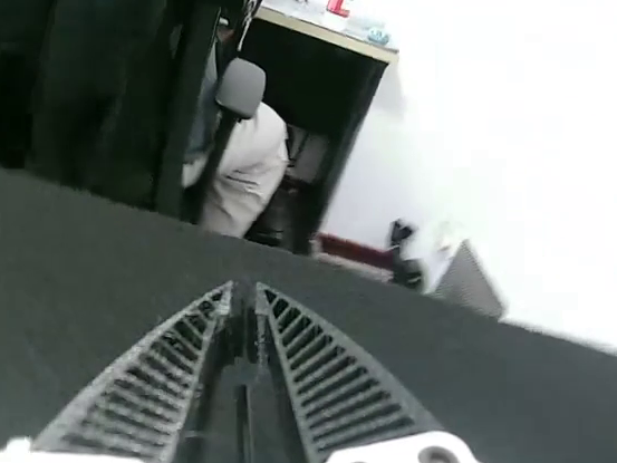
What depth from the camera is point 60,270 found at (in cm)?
17.4

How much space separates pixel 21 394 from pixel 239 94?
0.605 metres

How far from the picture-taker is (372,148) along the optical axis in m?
1.112

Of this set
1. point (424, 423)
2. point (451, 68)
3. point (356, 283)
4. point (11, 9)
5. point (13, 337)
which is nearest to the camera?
point (424, 423)

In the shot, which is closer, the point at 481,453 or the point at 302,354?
the point at 302,354

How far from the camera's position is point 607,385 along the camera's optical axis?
214 mm

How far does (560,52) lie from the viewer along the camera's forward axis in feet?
2.637

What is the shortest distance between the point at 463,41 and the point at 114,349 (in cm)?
94.7

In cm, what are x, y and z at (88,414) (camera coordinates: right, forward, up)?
(-3.8, 8.6, -3.1)

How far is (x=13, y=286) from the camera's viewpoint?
16.1cm

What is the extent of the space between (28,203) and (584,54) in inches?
31.92

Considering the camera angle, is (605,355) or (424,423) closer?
(424,423)

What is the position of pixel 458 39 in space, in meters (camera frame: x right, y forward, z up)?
(0.275, 0.953, 0.354)

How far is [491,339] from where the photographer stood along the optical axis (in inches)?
8.59

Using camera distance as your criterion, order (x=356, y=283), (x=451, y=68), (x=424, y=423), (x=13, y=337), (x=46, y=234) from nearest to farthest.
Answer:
(x=424, y=423) → (x=13, y=337) → (x=46, y=234) → (x=356, y=283) → (x=451, y=68)

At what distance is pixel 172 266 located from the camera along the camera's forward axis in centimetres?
19.5

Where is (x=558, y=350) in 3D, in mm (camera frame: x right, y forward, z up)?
(108, 226, -52)

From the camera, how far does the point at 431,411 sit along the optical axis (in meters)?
0.172

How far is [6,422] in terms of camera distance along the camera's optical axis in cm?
12.4

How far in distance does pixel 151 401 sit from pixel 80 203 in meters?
0.144

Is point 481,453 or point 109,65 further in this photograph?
point 109,65

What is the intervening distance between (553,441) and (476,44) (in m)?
0.886

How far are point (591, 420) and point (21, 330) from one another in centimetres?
19.9
